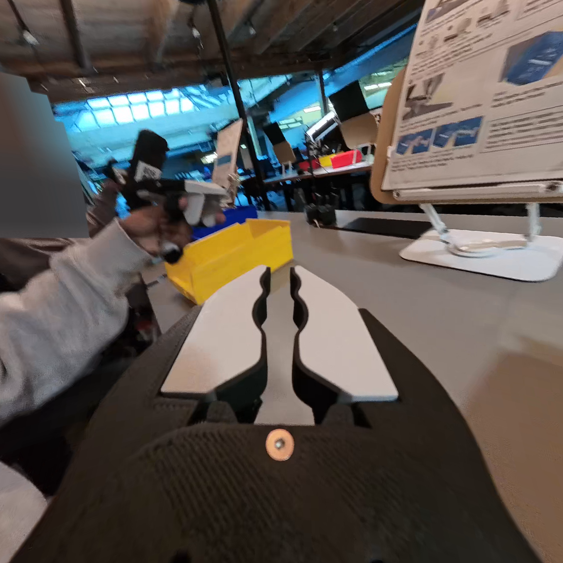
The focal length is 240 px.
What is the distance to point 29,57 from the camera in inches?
154.84

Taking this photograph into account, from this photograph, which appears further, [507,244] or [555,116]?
[507,244]

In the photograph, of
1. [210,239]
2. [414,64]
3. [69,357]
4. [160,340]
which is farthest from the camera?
[210,239]

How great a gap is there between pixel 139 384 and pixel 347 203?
2.894 m

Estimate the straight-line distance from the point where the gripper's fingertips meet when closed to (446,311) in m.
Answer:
0.318

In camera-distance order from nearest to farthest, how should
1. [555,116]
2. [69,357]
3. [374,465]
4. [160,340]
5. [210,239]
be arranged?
[374,465]
[160,340]
[555,116]
[69,357]
[210,239]

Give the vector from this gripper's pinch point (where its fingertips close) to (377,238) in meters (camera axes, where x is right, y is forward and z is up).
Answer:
(0.255, 0.483, 0.107)

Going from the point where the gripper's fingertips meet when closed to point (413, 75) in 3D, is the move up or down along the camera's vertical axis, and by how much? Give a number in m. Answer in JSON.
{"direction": "up", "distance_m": 0.348}

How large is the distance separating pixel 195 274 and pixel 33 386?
273mm

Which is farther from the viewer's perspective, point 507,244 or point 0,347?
point 507,244

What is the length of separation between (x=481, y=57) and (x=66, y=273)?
657 millimetres

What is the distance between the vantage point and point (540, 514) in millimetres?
162

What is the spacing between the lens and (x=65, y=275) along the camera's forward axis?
1.086ft

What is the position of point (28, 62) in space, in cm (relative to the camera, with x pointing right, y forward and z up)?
(-428.2, 399.5, 370.2)

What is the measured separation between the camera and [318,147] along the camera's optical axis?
9.646ft

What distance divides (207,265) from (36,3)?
5430 mm

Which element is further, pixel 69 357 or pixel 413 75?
pixel 413 75

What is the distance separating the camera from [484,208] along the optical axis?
1.850 m

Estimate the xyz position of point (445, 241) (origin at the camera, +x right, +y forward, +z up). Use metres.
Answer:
(0.350, 0.504, 0.086)

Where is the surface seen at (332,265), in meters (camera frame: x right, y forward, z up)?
(0.123, 0.567, 0.039)

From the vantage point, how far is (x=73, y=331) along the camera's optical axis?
341 millimetres

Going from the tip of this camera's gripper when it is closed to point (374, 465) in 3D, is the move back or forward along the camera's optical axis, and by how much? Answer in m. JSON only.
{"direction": "back", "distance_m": 0.098}

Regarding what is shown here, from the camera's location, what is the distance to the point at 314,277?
118mm

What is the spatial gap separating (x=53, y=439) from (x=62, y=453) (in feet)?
0.103

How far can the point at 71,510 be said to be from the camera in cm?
4.4

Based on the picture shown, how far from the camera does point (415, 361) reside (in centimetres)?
7.4

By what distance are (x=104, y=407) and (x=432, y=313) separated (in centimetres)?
39.5
